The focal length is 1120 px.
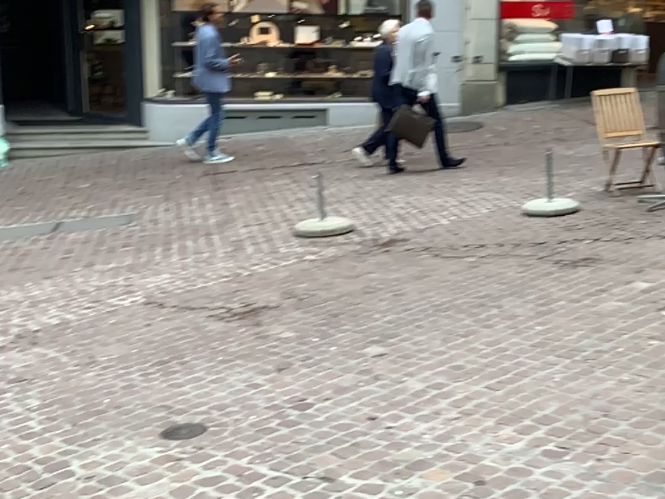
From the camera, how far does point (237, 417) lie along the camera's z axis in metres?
4.89

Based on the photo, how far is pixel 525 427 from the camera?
444cm

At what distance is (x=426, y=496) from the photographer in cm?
385

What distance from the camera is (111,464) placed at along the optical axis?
4.45 metres
